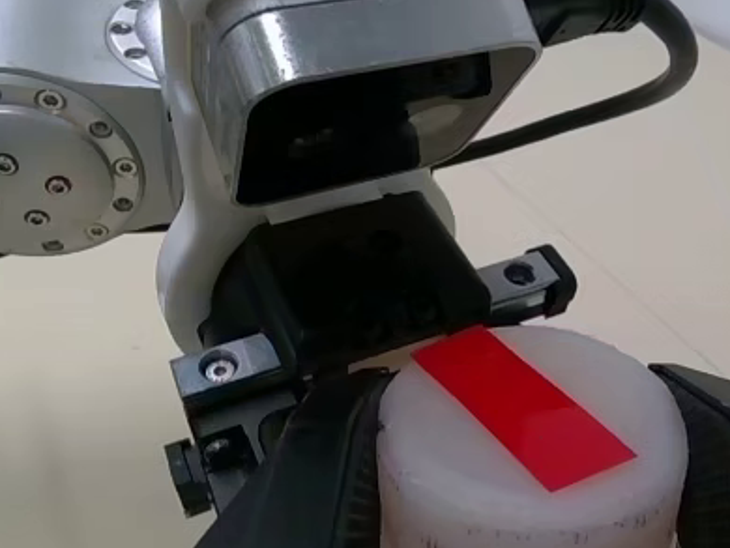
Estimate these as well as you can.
Can you tell if the surface at [64, 449] is more than 40 cm away from the camera? No.
Using depth, how far is the surface at [64, 449] from the surface at [120, 36]? A rough figure will do. The distance is about 18 cm.
how far between the surface at [34, 468] and the surface at [386, 191]
A rough figure will do. Looks like 22 cm.
